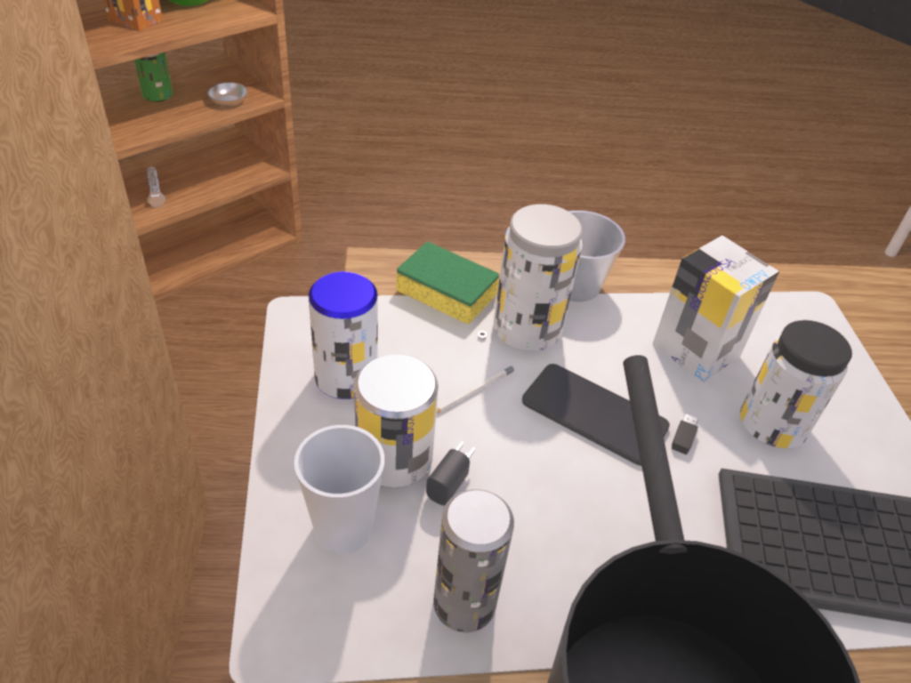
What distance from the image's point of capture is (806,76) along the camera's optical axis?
2.819 meters

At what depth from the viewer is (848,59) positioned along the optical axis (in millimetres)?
2944

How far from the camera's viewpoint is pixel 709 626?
661 mm

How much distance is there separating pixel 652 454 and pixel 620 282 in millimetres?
392

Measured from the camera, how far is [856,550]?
2.359 feet

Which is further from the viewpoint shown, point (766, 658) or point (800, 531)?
point (800, 531)

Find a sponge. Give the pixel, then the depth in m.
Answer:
[447, 282], 0.915 m

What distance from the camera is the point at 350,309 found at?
29.29 inches

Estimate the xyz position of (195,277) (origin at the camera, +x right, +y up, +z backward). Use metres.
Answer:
(-0.592, 0.145, -1.821)

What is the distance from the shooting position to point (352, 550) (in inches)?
27.56

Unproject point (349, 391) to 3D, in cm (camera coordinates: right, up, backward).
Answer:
(-10.8, -5.1, -81.3)

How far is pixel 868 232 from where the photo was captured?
216.3 cm

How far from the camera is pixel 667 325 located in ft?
2.899

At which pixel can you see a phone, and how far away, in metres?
(586, 410), 0.827 metres

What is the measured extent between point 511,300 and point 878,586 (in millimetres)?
428

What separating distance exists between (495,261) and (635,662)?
1.700 feet

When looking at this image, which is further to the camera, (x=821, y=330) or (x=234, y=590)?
(x=234, y=590)

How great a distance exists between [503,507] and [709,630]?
0.736 ft

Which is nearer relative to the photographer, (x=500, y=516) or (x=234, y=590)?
(x=500, y=516)
